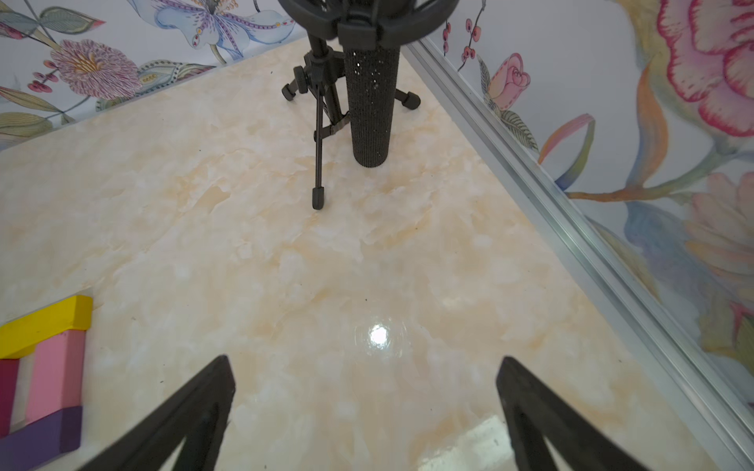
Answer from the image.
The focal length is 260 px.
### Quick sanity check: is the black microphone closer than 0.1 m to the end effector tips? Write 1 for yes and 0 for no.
0

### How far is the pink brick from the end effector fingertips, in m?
0.299 m

